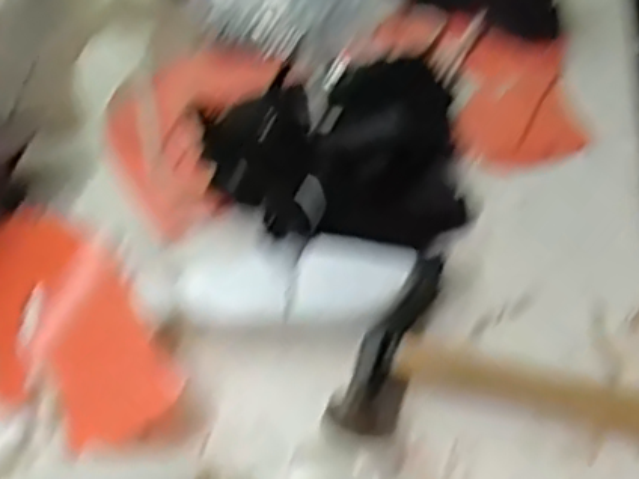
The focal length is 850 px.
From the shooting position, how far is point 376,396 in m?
0.537

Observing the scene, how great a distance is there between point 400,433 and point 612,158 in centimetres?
28.6

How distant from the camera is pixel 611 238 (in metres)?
0.596

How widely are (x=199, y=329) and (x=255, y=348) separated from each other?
0.045 metres

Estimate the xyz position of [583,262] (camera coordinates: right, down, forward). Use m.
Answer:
(0.187, 0.017, 0.596)

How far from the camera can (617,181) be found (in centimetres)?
62.6

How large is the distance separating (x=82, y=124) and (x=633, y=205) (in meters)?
0.540

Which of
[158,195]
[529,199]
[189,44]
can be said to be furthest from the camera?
[189,44]

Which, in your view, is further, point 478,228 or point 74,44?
point 74,44

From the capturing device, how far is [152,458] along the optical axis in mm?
528

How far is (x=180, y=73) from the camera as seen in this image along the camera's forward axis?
84.2cm

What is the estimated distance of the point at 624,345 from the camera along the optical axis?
53.6 cm

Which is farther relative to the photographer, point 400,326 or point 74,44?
point 74,44

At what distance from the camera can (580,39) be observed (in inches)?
28.89

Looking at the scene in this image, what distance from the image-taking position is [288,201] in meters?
0.628

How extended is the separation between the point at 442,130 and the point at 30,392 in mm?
372

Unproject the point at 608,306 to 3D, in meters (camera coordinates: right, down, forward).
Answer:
(0.192, 0.045, 0.562)

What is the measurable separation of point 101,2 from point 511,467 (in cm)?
79.4

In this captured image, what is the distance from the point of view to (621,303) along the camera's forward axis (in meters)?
0.557

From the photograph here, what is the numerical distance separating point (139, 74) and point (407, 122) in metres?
0.325

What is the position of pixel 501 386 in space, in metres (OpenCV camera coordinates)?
(0.115, 0.093, 0.535)

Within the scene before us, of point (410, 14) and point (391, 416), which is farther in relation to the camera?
point (410, 14)

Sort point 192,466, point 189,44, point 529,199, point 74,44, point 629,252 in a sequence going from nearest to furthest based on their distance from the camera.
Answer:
point 192,466 < point 629,252 < point 529,199 < point 189,44 < point 74,44
